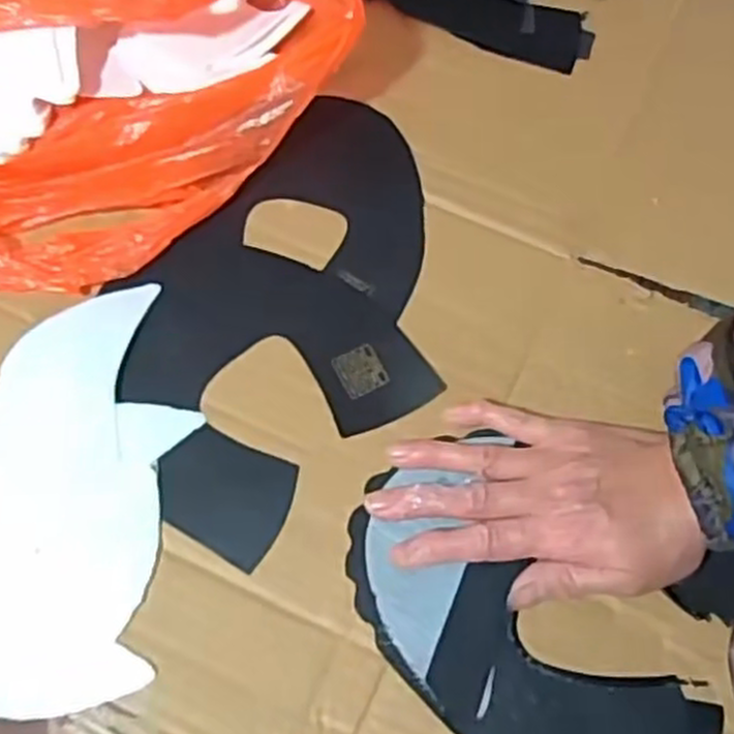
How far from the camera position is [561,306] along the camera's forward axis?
1.616 ft

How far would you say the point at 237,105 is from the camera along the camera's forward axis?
529 millimetres

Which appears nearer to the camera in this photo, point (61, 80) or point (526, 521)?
point (526, 521)

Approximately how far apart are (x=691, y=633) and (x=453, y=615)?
124 millimetres

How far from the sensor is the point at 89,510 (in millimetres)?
452

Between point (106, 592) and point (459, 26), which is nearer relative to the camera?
point (106, 592)

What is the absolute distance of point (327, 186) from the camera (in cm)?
53.0

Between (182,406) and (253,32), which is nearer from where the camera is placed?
(182,406)

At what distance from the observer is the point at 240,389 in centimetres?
47.9

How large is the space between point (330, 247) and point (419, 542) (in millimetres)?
196

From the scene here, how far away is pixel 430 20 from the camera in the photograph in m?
0.585

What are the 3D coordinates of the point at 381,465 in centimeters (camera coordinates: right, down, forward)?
(1.1, 5.3, 45.4)

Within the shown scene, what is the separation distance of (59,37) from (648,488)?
460 millimetres

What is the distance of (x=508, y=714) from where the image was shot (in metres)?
0.399

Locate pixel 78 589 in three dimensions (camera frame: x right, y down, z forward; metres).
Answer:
(-0.138, 0.108, 0.436)

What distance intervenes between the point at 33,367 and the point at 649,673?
1.208ft

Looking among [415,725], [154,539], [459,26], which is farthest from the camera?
[459,26]

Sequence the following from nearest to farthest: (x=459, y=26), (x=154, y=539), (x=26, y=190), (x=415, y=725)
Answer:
(x=415, y=725) → (x=154, y=539) → (x=26, y=190) → (x=459, y=26)

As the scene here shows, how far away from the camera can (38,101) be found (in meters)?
0.529

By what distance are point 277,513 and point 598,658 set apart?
183 millimetres

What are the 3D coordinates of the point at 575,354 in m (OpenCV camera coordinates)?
(0.129, -0.009, 0.477)

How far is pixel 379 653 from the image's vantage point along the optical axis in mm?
419

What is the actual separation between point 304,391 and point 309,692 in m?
0.156
